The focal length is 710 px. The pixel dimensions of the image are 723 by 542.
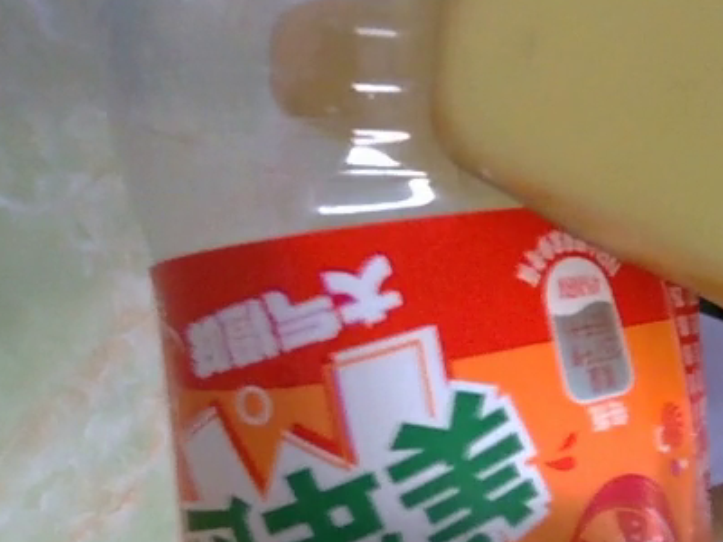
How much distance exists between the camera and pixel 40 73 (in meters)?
0.295

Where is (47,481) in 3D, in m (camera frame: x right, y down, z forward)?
(-0.106, 0.071, 0.235)

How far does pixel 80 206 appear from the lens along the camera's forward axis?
0.285m

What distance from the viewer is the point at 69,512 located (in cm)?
23.6

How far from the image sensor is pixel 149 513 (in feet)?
0.841

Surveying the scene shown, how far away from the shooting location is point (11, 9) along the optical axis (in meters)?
0.296

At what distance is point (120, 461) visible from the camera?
256 mm

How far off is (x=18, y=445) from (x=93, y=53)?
176mm

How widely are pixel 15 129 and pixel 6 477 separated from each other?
0.133 meters

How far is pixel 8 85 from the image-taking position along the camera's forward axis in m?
0.282

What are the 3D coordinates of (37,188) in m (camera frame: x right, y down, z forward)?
(-0.124, -0.031, 0.274)

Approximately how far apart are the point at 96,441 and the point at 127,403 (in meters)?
0.020

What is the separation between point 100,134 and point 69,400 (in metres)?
0.117

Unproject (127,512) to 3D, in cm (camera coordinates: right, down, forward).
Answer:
(-8.4, 8.7, 25.0)

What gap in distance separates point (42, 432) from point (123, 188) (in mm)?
111

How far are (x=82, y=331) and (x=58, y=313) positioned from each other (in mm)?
11

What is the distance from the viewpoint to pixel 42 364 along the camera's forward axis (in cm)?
24.9

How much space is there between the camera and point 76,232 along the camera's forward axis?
0.917 feet
